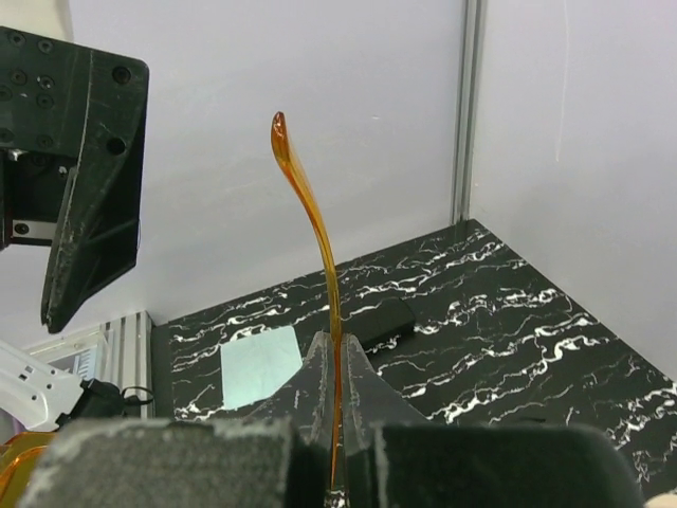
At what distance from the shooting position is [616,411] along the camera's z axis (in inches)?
1.29

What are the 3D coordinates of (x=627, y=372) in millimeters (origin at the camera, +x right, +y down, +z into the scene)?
(417, 166, 600)

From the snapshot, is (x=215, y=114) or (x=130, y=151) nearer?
(x=130, y=151)

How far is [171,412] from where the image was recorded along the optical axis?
0.033 m

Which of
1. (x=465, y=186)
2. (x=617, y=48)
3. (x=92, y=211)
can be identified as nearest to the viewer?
(x=92, y=211)

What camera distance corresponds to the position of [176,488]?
0.029 m

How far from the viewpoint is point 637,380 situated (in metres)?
0.589

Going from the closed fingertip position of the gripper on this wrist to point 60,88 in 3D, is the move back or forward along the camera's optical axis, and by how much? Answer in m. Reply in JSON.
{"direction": "forward", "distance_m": 0.030}

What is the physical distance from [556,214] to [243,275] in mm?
636

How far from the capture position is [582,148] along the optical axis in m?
0.639

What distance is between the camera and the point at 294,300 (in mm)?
805

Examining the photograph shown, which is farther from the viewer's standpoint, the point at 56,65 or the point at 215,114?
the point at 215,114

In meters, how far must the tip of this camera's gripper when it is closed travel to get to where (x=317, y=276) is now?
0.702

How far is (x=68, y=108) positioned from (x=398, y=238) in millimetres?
804

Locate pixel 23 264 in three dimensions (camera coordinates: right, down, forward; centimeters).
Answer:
(-57.5, 1.0, 73.8)

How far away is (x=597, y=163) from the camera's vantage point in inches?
24.52

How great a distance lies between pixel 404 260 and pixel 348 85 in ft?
1.146

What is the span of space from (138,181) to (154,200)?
618 millimetres

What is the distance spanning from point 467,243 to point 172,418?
86.1 centimetres

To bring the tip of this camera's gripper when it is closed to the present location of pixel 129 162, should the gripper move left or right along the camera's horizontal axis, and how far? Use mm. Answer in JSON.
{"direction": "left", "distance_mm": 94}

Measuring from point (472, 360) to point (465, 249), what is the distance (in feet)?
0.876

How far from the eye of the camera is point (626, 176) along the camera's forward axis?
58.2cm

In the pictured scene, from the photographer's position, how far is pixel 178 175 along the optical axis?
741 millimetres

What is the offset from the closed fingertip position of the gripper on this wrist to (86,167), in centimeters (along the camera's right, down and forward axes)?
(-10.5, -5.7, 2.2)

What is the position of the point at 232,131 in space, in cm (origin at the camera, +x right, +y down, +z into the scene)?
(-19.5, -22.4, 73.0)

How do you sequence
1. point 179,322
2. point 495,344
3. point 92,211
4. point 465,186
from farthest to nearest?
point 465,186 > point 179,322 > point 495,344 > point 92,211

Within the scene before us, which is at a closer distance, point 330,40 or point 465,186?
point 330,40
